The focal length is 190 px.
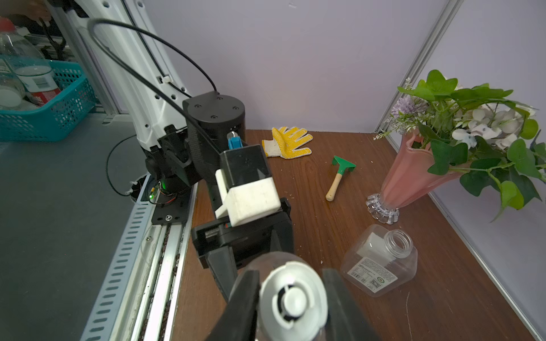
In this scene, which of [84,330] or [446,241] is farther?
[446,241]

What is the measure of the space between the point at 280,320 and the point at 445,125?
0.420 metres

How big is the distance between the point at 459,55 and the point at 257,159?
29.10 inches

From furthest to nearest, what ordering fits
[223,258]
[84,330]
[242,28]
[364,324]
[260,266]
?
[242,28]
[84,330]
[223,258]
[260,266]
[364,324]

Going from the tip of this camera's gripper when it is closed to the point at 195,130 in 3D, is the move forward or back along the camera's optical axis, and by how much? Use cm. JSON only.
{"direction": "forward", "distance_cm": 11.7}

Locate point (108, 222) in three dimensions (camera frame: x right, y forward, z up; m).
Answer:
(-0.379, 0.416, -0.103)

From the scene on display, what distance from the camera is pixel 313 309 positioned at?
73 millimetres

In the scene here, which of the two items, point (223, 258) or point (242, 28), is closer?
point (223, 258)

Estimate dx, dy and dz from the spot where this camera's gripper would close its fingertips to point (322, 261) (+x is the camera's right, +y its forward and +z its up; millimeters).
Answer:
(90, 339, -139)

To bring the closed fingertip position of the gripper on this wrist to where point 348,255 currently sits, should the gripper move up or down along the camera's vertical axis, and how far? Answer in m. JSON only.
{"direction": "down", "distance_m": 0.115}

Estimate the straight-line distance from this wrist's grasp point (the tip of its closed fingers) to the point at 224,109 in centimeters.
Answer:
18.6

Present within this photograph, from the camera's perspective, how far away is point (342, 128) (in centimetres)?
80.6

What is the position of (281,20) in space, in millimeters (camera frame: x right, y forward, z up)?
(-2, 533, 395)

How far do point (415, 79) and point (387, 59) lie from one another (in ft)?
0.450

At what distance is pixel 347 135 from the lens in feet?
2.631

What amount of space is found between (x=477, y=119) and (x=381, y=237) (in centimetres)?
23.6

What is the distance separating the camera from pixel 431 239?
522 mm

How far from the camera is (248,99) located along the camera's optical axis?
0.670 metres

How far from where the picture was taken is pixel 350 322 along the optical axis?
2.42 inches

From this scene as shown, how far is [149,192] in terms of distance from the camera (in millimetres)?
476

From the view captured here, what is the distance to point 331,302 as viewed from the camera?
72 millimetres

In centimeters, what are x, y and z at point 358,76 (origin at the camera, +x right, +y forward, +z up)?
(26.5, 67.1, 31.1)

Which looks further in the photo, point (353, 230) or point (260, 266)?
point (353, 230)

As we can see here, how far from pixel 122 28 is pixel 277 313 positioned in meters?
0.340

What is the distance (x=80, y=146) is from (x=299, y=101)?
67.3cm

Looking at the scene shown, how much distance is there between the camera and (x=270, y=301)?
0.073 meters

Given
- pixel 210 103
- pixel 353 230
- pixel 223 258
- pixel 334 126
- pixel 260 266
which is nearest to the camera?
pixel 260 266
